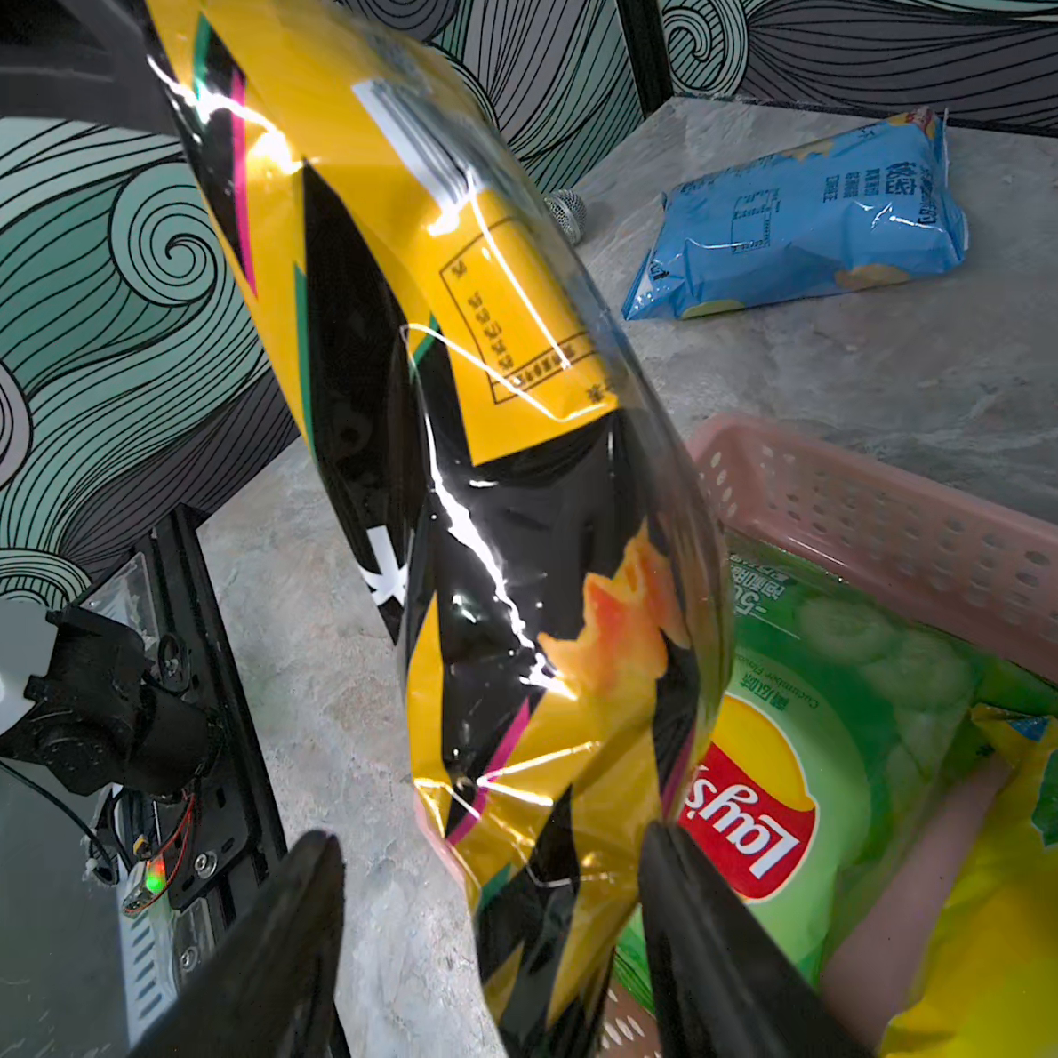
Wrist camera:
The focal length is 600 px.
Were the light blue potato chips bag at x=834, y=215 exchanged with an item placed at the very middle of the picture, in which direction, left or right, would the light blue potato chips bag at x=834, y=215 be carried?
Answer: Left.
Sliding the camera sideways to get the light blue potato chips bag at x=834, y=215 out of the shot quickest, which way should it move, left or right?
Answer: Left.
